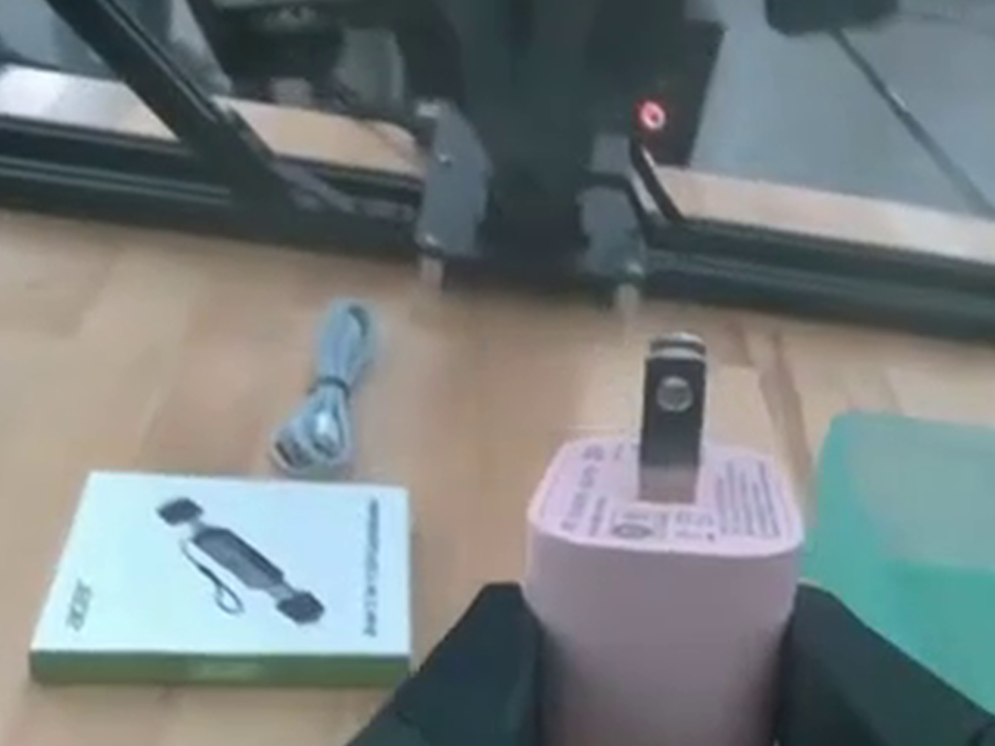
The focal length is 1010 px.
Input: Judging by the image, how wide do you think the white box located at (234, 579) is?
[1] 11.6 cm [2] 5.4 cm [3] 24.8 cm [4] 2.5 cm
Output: 1
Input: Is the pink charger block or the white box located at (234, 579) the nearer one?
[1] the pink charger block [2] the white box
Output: 1
